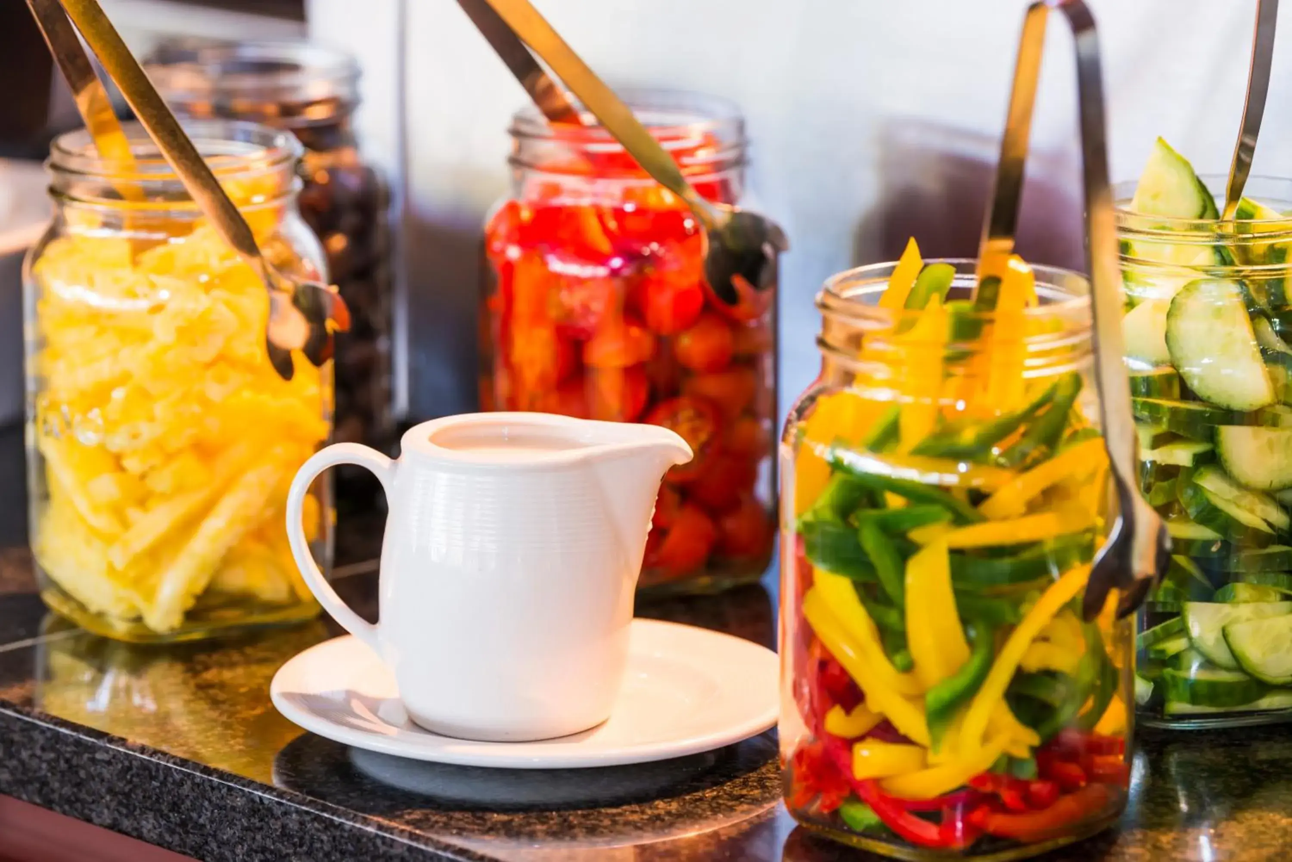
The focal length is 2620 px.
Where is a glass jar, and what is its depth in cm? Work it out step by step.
Position in the image: (168, 395)
Endpoints: (172, 636), (187, 128)
Apparent size = sqrt((187 - 172)**2 + (636 - 128)**2) = 508 px
Real size ~ 17.3 cm
Distance = focal length * real size / apparent size = 2620 * 17.3 / 508 = 89.2 cm
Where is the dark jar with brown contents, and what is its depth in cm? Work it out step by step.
Position in the image: (326, 202)
Endpoints: (252, 43), (380, 497)
Apparent size = sqrt((380 - 252)**2 + (497 - 43)**2) = 472 px
Real size ~ 19.3 cm
Distance = focal length * real size / apparent size = 2620 * 19.3 / 472 = 107.1 cm
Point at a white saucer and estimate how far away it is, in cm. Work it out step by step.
Position in the image: (641, 720)
Endpoints: (281, 708), (777, 697)
Apparent size = sqrt((777 - 281)**2 + (708 - 697)**2) = 496 px
Real size ~ 15.4 cm
Distance = focal length * real size / apparent size = 2620 * 15.4 / 496 = 81.3 cm
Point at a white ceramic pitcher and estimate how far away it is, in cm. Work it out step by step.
Position in the image: (504, 565)
Endpoints: (430, 728), (570, 421)
Apparent size = sqrt((570 - 430)**2 + (728 - 421)**2) = 337 px
Real size ~ 10.0 cm
Distance = focal length * real size / apparent size = 2620 * 10.0 / 337 = 77.7 cm
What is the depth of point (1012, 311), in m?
0.723
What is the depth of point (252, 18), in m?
1.196
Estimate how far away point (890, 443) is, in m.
0.722
